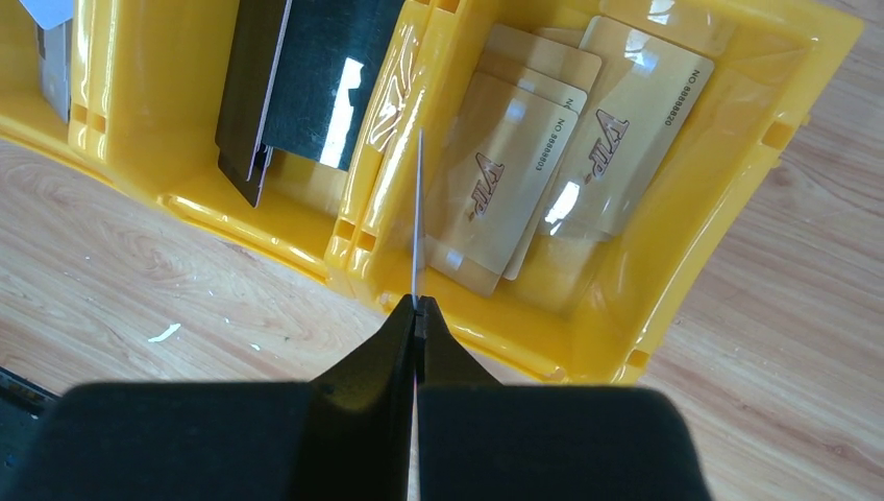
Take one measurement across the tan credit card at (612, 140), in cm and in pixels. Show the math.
True size ≈ 9.5 cm
Endpoints: (573, 237), (654, 38)
Apparent size = sqrt((654 - 573)^2 + (237 - 38)^2) = 215 px
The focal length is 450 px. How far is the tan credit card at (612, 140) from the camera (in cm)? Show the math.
Distance from the camera = focal length * true size / apparent size = 450 * 9.5 / 215 = 19.9 cm
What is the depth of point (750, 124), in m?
0.145
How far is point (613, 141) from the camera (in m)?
0.206
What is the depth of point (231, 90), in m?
0.226
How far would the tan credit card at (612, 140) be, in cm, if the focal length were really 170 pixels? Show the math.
Distance from the camera = focal length * true size / apparent size = 170 * 9.5 / 215 = 7.5 cm
